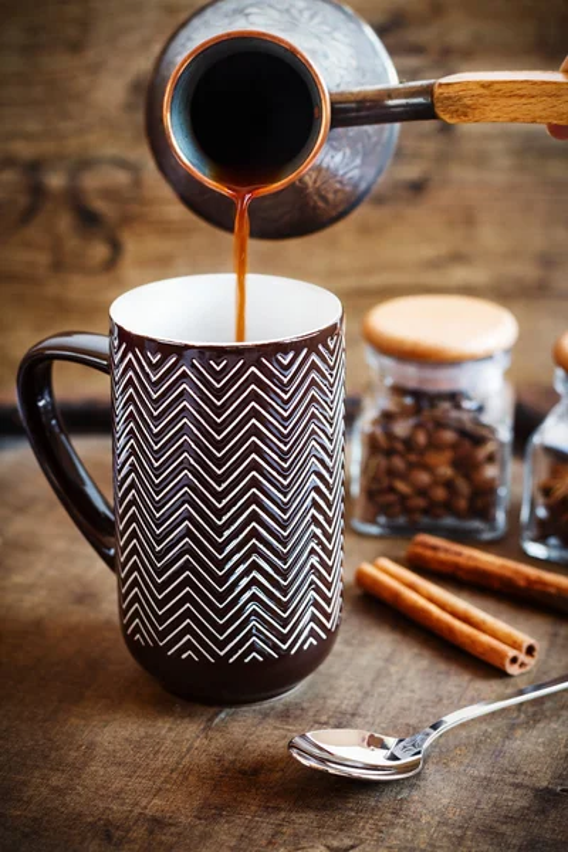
How much does the glass jar at (433,445) measure along its longest side? In cm, please.

9.5 centimeters

Planning a pinch grasp: is the glass jar at (433,445) narrower than the 10 centimeters finger gap?

yes

Can I get the width of the brown ceramic mug at (215,476)? In cm, please.

9.2 centimeters

How long is the spoon bowl at (357,754) please? In cm, please.

4.3 centimeters

i need the depth for the spoon bowl at (357,754)
In cm, please.

51.8 centimeters

what's the real distance the glass jar at (433,445) to the spoon bowl at (357,754)
In cm, please.

17.3 centimeters

What's the biggest dimension of the brown ceramic mug at (215,476)? In cm, please.

13.5 centimeters

